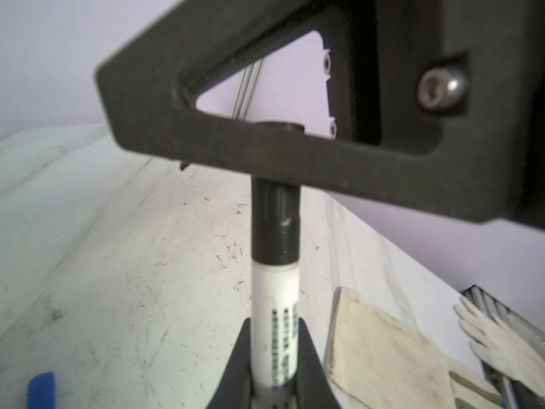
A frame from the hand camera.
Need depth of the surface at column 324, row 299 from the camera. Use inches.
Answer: 12.2 in.
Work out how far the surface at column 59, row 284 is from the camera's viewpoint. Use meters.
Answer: 0.212 m.
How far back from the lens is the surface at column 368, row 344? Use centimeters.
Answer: 28.0 cm.
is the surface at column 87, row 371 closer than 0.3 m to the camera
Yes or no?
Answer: Yes.
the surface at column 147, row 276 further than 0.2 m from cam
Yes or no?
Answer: Yes.
